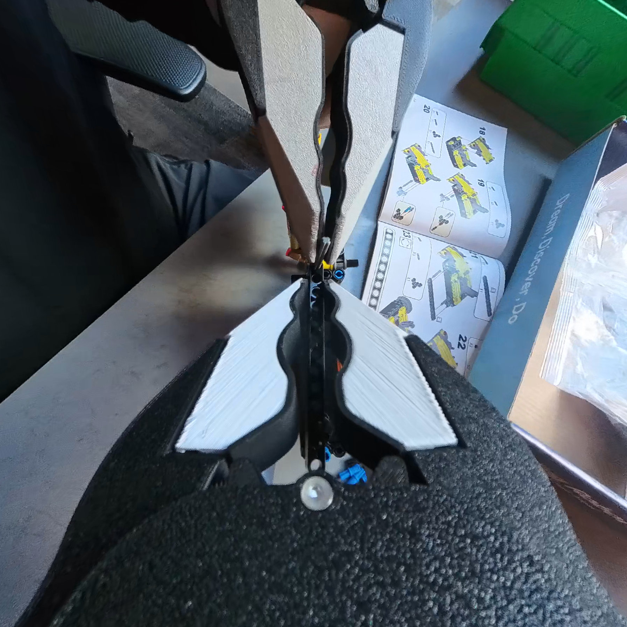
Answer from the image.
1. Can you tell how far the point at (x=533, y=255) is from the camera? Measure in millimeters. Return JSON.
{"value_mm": 248}
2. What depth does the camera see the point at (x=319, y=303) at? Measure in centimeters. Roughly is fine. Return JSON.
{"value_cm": 13}
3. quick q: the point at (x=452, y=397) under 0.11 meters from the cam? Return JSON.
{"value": true}
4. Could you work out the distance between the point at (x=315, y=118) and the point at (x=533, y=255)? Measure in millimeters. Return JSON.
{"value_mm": 237}
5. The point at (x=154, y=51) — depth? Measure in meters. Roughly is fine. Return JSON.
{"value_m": 0.32}
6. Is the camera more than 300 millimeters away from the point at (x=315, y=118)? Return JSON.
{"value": false}
